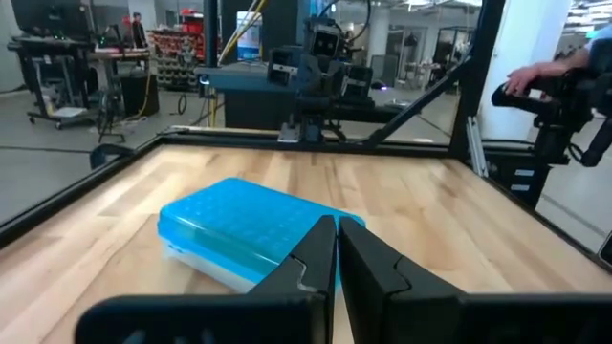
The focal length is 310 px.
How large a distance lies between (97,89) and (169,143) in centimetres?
384.7

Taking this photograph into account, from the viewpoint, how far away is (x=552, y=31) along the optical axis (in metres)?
3.08

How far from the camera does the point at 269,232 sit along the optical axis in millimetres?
303

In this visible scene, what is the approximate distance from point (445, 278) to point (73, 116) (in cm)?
409.0

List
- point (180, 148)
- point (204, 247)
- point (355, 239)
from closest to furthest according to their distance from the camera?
point (355, 239)
point (204, 247)
point (180, 148)

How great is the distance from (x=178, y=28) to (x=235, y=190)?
4739mm

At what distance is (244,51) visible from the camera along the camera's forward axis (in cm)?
132.2

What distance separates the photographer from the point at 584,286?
33.6cm

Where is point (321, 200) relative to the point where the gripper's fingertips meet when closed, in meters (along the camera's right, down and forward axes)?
(0.011, 0.023, 0.403)

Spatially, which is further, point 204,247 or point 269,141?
point 269,141

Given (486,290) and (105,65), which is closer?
(486,290)

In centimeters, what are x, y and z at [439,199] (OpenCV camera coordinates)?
(22.6, 4.2, 53.4)

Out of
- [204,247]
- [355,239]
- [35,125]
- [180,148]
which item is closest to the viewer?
[355,239]

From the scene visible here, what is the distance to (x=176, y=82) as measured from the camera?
4501mm

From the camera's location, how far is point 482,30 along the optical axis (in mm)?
644

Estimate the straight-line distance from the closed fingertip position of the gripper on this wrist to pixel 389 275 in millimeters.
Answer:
46

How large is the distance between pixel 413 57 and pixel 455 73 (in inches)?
143.46

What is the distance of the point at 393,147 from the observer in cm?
73.5

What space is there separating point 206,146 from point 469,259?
0.58m

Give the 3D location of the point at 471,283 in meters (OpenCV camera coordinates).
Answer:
(0.180, 0.120, 0.339)

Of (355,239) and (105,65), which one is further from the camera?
(105,65)

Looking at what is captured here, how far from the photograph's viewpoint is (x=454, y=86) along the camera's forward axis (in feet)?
2.28

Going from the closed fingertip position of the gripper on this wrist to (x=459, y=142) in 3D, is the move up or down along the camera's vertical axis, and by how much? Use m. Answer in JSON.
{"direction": "up", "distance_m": 0.094}

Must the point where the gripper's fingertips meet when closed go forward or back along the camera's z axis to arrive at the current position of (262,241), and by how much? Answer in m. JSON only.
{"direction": "forward", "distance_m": 0.180}

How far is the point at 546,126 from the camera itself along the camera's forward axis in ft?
2.28

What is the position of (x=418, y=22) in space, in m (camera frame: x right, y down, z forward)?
(1.361, -1.893, 3.814)

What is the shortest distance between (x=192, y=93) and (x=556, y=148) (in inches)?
187.24
